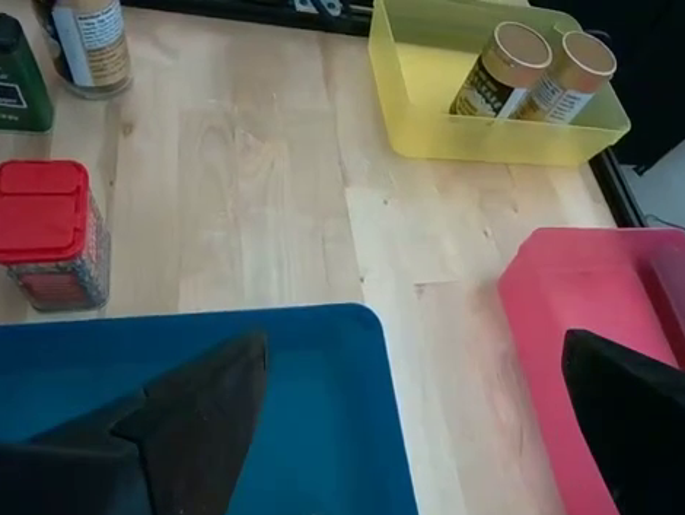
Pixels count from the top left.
Input: If the gripper visits the jar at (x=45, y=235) and then comes home, is the outward part of the trip rightward as seen from the wrist camera?
Output: no
Input: To slide the jar toward the centre of the photo, which side of it should I push, right or left?
Output: left
